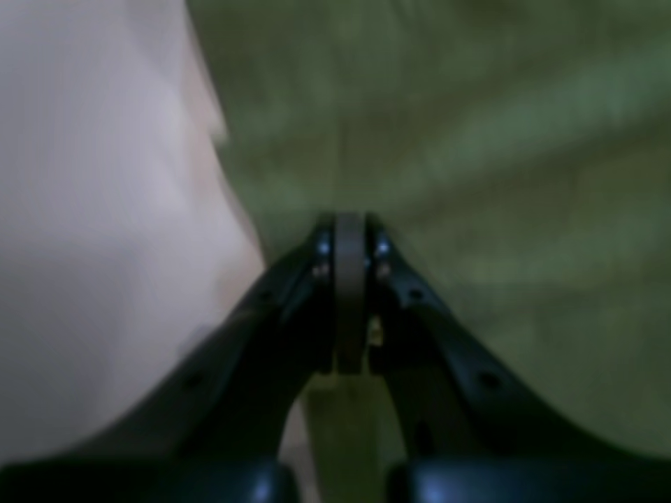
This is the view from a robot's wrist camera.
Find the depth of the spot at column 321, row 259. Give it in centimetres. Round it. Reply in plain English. Close to 10 centimeters.
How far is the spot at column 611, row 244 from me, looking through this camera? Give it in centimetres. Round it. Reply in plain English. Maybe 11 centimeters.
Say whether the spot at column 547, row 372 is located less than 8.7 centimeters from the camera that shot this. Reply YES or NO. NO
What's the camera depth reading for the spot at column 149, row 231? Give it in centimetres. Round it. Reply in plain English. 12 centimeters or so.
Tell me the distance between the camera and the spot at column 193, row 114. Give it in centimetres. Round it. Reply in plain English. About 12 centimeters.
